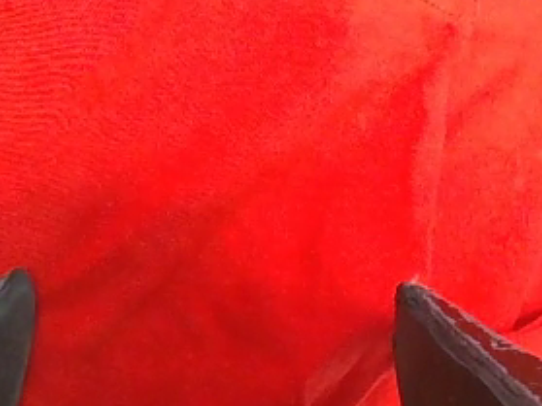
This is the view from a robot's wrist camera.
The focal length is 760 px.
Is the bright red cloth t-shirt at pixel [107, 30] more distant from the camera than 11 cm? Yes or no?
yes
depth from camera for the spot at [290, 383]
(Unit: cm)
The spot at [290, 383] sits about 17.1 cm away.
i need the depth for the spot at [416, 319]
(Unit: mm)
132 mm from the camera.
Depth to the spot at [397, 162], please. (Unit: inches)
It's about 7.1 in away.
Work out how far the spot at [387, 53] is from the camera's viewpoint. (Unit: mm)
177 mm.
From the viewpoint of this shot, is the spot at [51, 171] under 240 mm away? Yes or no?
yes
